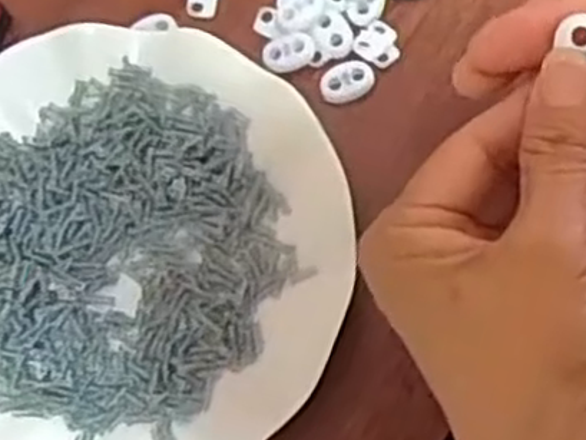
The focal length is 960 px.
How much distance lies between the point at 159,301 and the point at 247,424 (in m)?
0.06

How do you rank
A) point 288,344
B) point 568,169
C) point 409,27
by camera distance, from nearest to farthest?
1. point 568,169
2. point 288,344
3. point 409,27

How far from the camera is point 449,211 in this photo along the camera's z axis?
26.6 centimetres

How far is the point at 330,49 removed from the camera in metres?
0.40

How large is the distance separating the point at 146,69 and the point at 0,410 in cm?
14.4

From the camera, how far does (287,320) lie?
366 millimetres

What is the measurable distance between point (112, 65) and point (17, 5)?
7.0 cm

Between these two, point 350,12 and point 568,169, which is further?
point 350,12

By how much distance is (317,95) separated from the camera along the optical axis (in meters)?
0.40

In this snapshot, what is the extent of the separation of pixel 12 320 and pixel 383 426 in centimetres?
14.7

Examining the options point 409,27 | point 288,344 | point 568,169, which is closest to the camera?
point 568,169

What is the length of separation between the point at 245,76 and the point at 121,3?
0.274ft

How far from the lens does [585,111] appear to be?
0.835 ft

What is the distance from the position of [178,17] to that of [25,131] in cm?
8.0

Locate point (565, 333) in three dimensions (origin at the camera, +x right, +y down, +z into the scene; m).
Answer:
(0.068, 0.028, 0.233)

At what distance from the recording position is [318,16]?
15.99 inches

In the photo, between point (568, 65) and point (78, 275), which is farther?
point (78, 275)

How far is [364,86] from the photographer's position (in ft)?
1.31

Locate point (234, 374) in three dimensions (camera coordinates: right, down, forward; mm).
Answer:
(-22, 58, 364)

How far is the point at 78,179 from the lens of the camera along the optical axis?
395mm

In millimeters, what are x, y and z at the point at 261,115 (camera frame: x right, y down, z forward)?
(-12, -41, 385)

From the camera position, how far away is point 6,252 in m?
0.39

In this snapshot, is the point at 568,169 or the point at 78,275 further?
the point at 78,275
